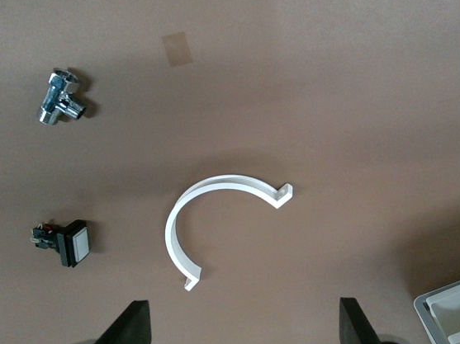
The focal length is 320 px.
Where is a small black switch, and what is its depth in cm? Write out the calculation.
Location: (66, 243)
Opposite edges: (37, 247), (88, 242)
Apparent size = sqrt((88 - 37)**2 + (247 - 242)**2) = 51 px
Real size ~ 6.1 cm
Depth = focal length * real size / apparent size = 320 * 6.1 / 51 = 38.3 cm
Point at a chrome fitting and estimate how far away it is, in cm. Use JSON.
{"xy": [59, 97], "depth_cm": 32.1}
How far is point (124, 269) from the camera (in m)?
0.43
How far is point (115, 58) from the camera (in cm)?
32.0
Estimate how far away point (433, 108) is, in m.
0.35
